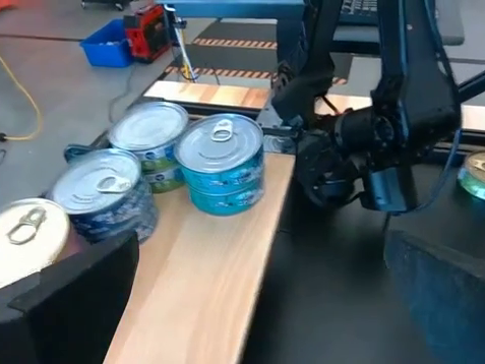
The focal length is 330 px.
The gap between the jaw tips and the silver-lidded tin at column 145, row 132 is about 26.7 cm.
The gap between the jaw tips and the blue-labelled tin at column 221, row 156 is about 20.4 cm.
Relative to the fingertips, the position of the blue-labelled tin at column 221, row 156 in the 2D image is higher.
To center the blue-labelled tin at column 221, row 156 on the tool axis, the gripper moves 2.2 cm left and 2.3 cm down.
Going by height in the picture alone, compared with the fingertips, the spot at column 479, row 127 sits higher.
